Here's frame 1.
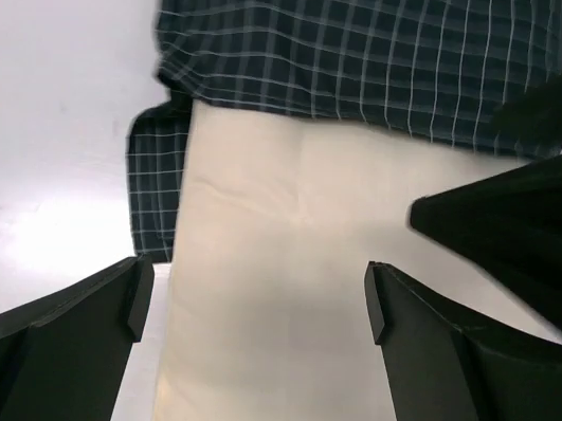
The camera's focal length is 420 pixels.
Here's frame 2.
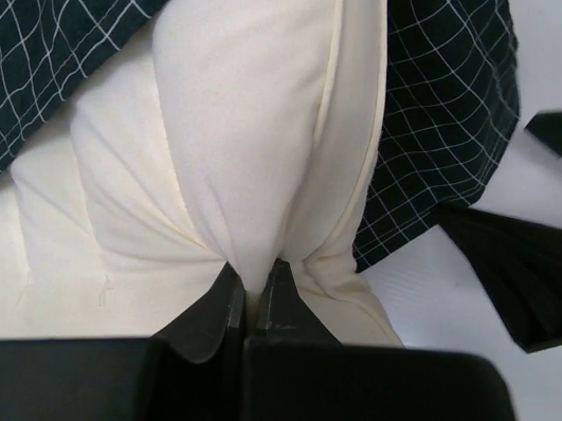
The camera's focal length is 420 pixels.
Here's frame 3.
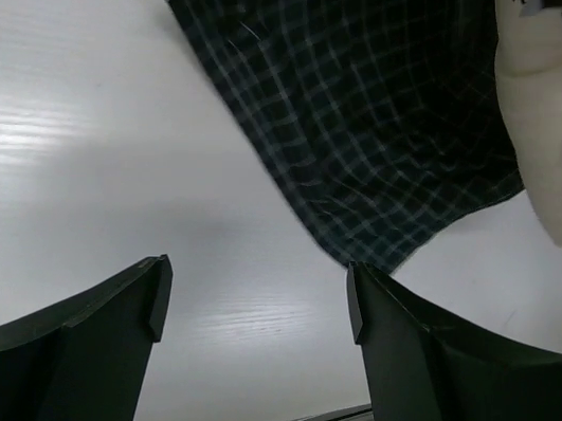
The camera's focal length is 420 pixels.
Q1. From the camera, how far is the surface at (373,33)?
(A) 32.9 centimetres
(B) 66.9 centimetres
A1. A

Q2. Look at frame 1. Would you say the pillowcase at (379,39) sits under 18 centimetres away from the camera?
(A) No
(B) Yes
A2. A

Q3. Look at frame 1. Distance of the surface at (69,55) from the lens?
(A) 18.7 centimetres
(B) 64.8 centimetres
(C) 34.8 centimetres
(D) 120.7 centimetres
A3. C

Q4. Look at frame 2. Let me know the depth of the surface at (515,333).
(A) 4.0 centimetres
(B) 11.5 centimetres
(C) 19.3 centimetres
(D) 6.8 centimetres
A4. C

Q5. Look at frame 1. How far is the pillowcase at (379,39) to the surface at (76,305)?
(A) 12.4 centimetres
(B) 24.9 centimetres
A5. B

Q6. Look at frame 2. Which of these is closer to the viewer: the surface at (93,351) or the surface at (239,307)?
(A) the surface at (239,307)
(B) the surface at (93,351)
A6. B

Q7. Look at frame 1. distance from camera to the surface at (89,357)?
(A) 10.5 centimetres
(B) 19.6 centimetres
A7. A

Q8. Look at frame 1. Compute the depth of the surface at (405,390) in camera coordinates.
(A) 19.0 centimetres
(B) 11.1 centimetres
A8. B

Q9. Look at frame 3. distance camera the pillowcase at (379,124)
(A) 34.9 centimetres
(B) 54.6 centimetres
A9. A

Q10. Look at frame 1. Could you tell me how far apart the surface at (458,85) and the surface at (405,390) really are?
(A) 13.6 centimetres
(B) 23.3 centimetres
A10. B

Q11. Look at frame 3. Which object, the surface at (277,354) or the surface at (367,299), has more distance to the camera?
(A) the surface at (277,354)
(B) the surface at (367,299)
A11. A

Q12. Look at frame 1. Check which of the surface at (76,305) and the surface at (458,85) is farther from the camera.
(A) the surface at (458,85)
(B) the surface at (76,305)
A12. A

